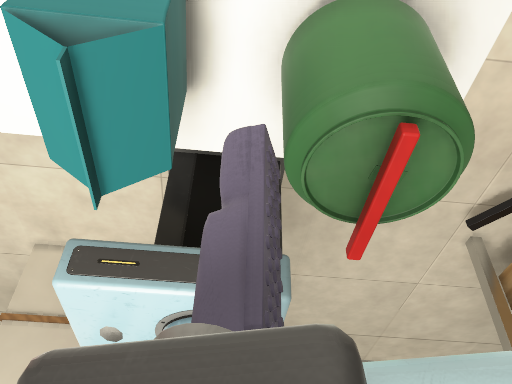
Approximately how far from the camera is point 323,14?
0.360 metres

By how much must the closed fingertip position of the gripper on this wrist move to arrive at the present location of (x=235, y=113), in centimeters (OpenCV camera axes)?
(-2.6, -6.9, 35.0)

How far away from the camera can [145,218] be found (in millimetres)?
1844

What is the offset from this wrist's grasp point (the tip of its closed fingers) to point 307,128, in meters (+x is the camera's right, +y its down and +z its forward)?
(0.030, -0.030, 0.185)

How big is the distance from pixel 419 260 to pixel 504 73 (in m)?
0.975

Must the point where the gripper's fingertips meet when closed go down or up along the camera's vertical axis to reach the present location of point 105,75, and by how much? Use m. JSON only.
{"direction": "up", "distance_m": 0.060}

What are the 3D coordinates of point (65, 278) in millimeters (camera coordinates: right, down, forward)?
(-253, 115, 598)

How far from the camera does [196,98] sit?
1.494 ft

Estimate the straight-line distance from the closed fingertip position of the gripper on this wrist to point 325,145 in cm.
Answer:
19.1

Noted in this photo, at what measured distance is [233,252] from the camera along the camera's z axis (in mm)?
87

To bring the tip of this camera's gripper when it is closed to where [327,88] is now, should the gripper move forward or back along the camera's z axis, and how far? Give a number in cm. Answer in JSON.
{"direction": "forward", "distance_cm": 18.0}

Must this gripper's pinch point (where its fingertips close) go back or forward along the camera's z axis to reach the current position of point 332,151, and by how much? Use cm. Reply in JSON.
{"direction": "forward", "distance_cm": 18.9}

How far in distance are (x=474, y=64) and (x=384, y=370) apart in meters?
0.434

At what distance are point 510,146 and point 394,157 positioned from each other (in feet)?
4.758

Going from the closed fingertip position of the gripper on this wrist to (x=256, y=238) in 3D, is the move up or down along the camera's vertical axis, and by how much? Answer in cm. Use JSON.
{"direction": "down", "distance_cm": 2.1}

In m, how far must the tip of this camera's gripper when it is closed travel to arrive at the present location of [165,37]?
0.199

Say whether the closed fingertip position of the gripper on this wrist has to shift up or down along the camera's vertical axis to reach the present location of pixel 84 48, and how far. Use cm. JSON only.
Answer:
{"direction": "up", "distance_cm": 7.0}

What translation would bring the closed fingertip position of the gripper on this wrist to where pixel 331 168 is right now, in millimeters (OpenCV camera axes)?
(48, -4, 201)

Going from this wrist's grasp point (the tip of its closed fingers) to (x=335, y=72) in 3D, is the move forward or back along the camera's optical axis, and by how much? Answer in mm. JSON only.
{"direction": "forward", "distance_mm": 185}

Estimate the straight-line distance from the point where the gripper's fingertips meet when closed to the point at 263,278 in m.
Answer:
0.045
